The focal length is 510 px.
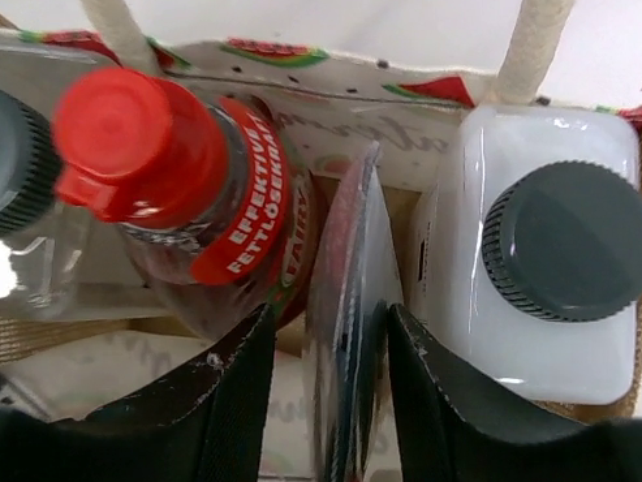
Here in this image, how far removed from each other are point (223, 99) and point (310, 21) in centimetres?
20.1

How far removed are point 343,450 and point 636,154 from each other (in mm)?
103

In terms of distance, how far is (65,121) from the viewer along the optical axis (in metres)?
0.090

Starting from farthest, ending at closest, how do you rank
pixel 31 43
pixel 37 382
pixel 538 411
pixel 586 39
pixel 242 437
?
pixel 586 39 > pixel 37 382 > pixel 31 43 > pixel 242 437 > pixel 538 411

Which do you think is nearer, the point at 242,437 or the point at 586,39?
the point at 242,437

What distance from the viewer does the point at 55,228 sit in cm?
13.1

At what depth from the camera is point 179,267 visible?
0.129m

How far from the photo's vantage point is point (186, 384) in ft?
0.289

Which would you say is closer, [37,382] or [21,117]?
[21,117]

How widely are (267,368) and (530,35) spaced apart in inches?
3.93

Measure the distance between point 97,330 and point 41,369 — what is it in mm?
31

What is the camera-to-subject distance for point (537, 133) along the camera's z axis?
0.422 feet

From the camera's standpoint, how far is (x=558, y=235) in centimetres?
10.6

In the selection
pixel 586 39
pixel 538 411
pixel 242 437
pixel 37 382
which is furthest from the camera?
pixel 586 39

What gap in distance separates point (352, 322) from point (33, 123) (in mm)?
88

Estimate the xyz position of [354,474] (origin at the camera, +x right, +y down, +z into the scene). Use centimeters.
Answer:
(0.7, 4.7, 10.1)

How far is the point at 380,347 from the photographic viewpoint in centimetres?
12.9

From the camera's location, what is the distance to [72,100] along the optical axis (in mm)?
91

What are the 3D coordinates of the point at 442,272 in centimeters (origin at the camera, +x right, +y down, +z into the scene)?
(3.3, 0.9, 13.9)

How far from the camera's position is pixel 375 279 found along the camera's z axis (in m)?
0.116

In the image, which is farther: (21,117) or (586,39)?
(586,39)

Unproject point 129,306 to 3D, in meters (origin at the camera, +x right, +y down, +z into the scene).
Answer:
(-0.063, 0.022, 0.171)

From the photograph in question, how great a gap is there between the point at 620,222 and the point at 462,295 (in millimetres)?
39
